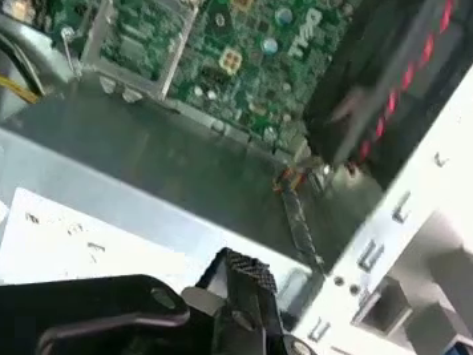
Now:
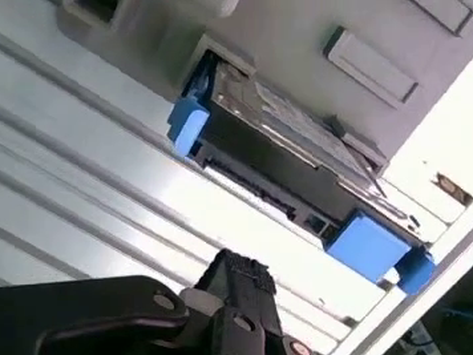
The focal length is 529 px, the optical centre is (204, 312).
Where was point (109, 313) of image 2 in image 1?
on the gripper
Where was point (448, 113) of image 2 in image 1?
out of view
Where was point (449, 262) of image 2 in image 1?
out of view
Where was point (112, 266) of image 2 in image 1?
out of view
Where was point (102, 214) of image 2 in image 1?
out of view
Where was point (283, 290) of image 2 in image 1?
out of view
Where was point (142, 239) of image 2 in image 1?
out of view
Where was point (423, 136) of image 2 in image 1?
out of view
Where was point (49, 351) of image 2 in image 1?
on the gripper
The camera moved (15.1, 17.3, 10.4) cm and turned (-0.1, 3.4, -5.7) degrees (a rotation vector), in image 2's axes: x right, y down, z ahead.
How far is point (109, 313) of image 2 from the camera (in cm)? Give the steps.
Same point in image 1: it moves with the camera, so can't triangulate
Estimated depth: about 10.3 cm
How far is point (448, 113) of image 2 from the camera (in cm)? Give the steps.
Same point in image 1: out of view, so can't triangulate
Estimated depth: about 32.5 cm
